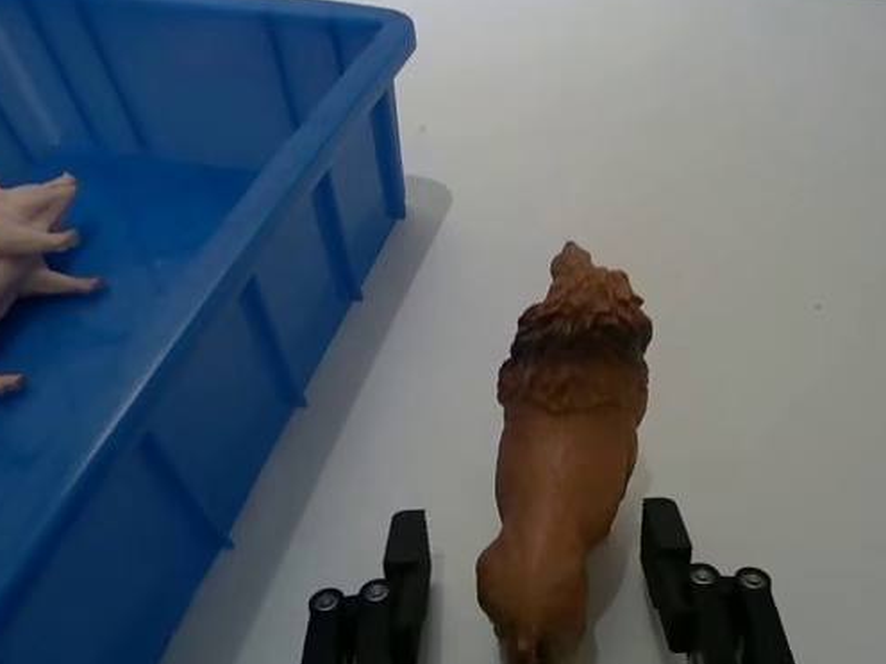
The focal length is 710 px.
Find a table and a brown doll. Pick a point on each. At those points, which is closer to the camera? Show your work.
Table: pixel (876, 243), depth ≈ 26.6 cm
Brown doll: pixel (563, 439), depth ≈ 14.4 cm
Comparison: 14.4 < 26.6
Closer: brown doll
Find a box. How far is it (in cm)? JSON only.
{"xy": [331, 29], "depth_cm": 23.6}
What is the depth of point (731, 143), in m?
0.311
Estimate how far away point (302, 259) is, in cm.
19.4
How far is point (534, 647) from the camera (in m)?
0.140
